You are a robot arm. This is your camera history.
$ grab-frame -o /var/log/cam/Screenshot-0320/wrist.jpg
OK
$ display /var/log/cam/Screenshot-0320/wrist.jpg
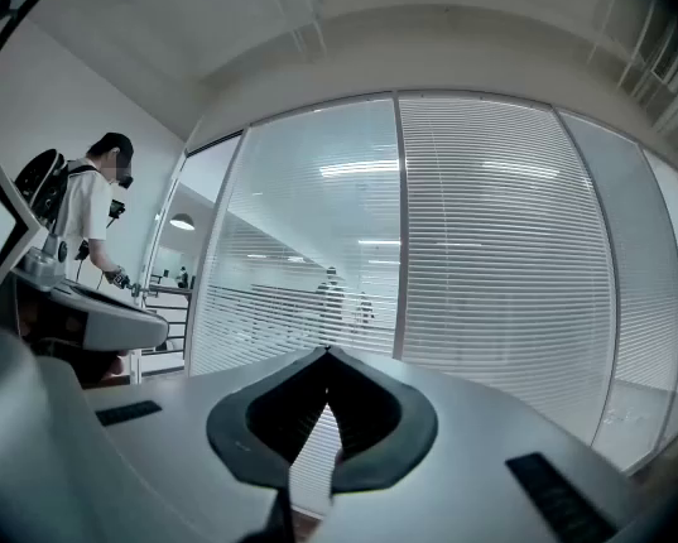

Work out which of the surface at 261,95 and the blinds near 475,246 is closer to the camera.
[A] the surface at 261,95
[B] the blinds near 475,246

[B] the blinds near 475,246

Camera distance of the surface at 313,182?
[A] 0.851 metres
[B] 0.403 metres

[A] 0.851 metres

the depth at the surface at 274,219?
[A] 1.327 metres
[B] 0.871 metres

[B] 0.871 metres

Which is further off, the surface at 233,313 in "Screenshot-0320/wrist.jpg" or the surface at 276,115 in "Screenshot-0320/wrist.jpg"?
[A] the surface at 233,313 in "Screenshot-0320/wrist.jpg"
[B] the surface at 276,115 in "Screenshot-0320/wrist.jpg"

[B] the surface at 276,115 in "Screenshot-0320/wrist.jpg"

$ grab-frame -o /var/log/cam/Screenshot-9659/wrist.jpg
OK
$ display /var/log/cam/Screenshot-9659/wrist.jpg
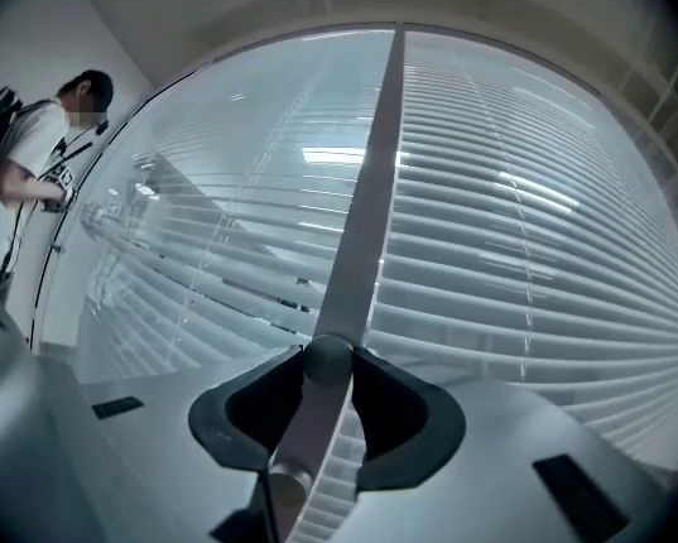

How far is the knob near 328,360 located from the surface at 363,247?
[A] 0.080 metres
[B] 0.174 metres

[A] 0.080 metres

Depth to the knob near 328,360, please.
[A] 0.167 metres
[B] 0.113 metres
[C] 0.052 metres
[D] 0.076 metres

[B] 0.113 metres

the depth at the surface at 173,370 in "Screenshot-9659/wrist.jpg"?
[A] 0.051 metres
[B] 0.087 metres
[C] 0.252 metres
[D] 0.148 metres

[D] 0.148 metres

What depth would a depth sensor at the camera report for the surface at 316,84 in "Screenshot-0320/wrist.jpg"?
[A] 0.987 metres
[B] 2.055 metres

[A] 0.987 metres

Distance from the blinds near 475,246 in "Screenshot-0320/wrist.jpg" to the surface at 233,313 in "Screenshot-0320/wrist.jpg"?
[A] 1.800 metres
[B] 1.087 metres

[B] 1.087 metres

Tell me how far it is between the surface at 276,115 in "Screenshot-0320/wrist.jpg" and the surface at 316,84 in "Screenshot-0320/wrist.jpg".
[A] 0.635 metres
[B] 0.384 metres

[B] 0.384 metres

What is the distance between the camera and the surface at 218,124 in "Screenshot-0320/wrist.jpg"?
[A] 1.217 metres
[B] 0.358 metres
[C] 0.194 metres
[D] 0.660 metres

[A] 1.217 metres

